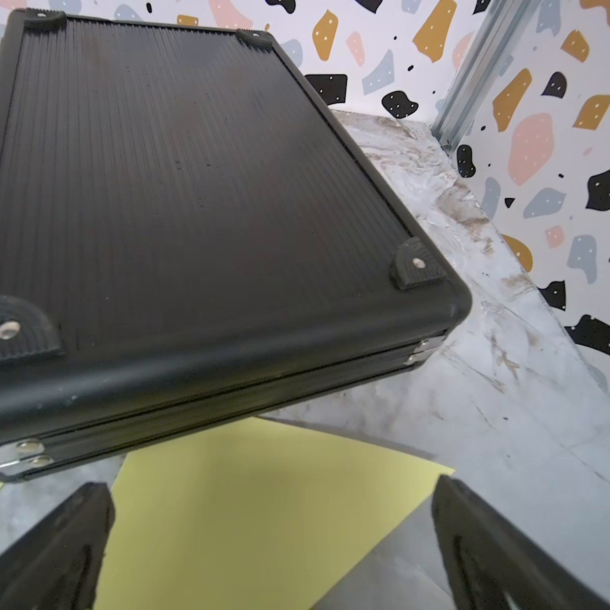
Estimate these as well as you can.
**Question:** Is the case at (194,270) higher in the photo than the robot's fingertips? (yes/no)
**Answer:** Yes.

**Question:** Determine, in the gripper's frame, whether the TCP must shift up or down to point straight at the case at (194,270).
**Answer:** Move the gripper up.

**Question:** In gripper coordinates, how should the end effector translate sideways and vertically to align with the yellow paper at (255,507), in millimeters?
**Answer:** You'd move 8 millimeters left and 45 millimeters down.

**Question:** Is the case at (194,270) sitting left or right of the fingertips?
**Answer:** The case at (194,270)? left.

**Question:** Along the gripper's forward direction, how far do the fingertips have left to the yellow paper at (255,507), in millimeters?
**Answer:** The yellow paper at (255,507): 28 millimeters.

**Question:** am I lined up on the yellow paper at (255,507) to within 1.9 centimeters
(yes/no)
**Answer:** No.

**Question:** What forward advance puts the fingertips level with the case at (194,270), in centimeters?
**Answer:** Roughly 6.1 centimeters.

